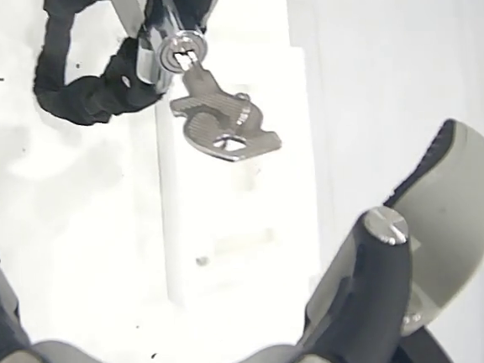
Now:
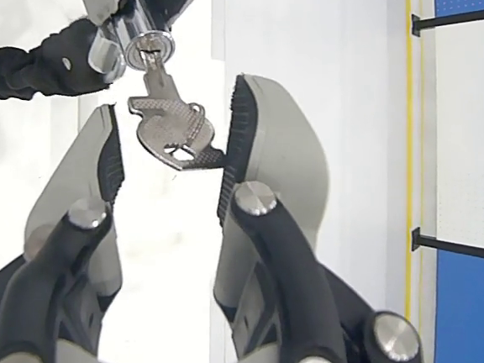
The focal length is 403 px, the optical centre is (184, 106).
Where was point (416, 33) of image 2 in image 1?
out of view
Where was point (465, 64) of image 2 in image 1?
out of view
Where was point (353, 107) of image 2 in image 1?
[478, 95]
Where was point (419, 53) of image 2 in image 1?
out of view
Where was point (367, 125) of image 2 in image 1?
out of view
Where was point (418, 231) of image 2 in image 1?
out of view
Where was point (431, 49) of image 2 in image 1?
out of view
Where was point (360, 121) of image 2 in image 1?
out of view
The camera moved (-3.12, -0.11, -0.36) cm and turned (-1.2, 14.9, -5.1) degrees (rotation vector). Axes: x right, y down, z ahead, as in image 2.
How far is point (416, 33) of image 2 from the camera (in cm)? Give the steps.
In image 1: out of view, so can't triangulate
Depth by eye ≈ 273.5 cm
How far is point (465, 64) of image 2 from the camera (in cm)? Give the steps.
In image 1: out of view, so can't triangulate
Depth by eye ≈ 249.8 cm
